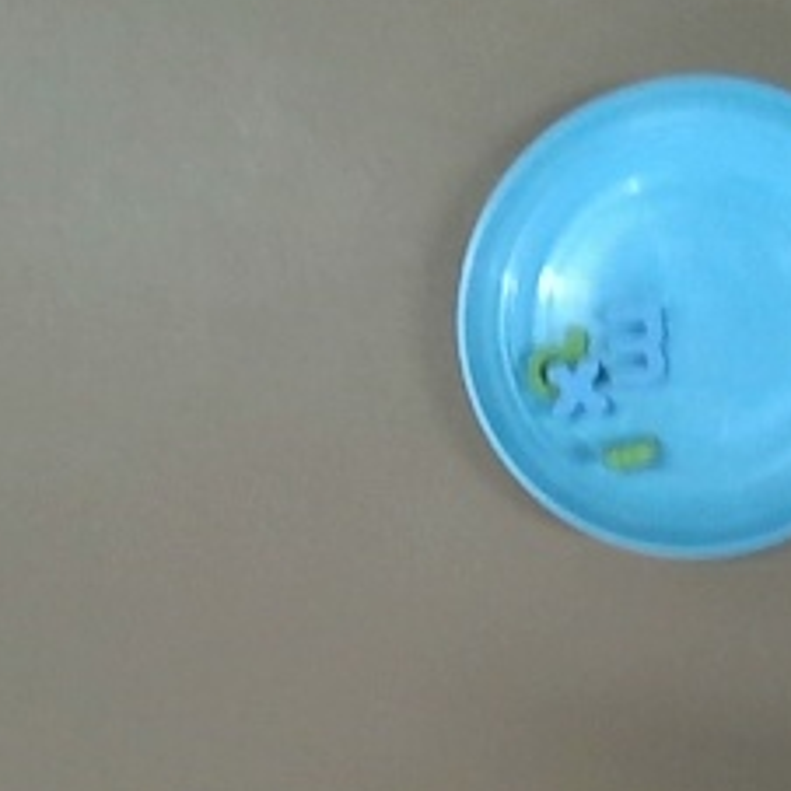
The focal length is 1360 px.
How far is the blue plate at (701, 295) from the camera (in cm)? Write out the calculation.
Real size ≈ 20.2 cm
Edge pixels: (698, 78), (698, 554)
Apparent size = 554 - 78 = 476 px
Distance from the camera = focal length × real size / apparent size = 1360 × 20.2 / 476 = 57.7 cm
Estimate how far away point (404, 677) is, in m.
0.63
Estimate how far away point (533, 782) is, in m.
0.63
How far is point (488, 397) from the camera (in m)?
0.59
